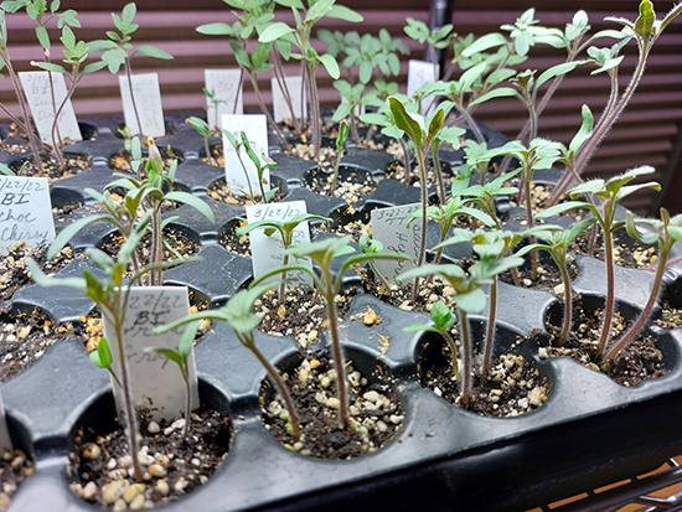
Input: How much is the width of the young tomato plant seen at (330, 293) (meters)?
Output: 0.047 meters
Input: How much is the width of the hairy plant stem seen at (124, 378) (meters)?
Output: 0.002 meters
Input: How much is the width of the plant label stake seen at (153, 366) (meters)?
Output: 0.026 meters
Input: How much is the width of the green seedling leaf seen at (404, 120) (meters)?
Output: 0.006 meters
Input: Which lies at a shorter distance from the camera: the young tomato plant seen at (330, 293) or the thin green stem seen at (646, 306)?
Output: the young tomato plant
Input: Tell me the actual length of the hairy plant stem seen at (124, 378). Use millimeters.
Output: 55 millimeters
